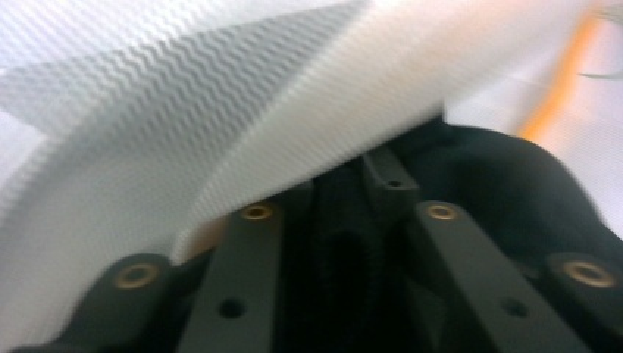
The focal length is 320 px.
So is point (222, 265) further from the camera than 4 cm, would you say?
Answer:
yes
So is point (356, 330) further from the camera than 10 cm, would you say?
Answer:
no
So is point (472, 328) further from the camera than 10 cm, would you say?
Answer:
no
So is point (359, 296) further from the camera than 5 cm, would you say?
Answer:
yes
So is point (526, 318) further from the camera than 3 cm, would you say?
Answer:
yes
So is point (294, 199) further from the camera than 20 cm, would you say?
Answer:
no
